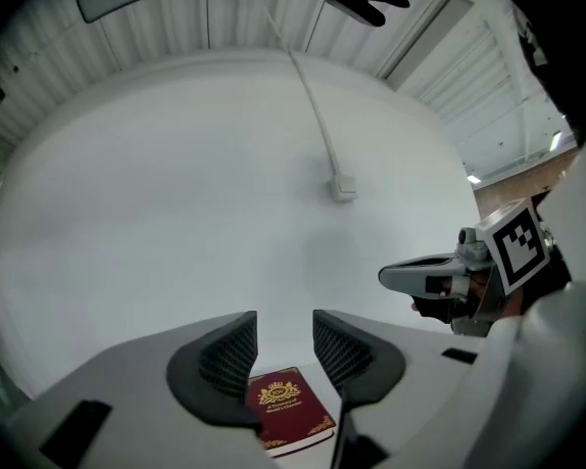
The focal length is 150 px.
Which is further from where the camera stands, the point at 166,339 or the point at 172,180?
the point at 172,180

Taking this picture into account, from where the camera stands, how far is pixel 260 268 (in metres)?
0.429

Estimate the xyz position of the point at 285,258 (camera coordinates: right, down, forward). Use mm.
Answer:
(-23, 70, 454)

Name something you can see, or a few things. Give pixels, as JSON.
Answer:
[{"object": "book", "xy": [286, 412]}]

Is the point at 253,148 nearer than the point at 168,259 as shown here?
No

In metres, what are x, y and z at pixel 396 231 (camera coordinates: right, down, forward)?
(0.446, -0.014, 0.601)

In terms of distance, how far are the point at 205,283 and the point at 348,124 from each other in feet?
2.905

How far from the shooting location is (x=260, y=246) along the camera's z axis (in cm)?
44.0

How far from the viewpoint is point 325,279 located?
477 millimetres

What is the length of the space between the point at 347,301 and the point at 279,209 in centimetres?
38.1

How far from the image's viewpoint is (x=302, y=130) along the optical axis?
1.830 ft

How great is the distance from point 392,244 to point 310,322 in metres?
0.447

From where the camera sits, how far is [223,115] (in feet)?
1.574

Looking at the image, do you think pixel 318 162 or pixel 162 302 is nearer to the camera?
pixel 162 302

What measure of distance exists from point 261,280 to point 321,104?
82.2 cm

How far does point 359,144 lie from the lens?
0.629 m

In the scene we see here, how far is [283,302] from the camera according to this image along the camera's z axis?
429 millimetres

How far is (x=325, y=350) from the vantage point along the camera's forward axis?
0.092 meters
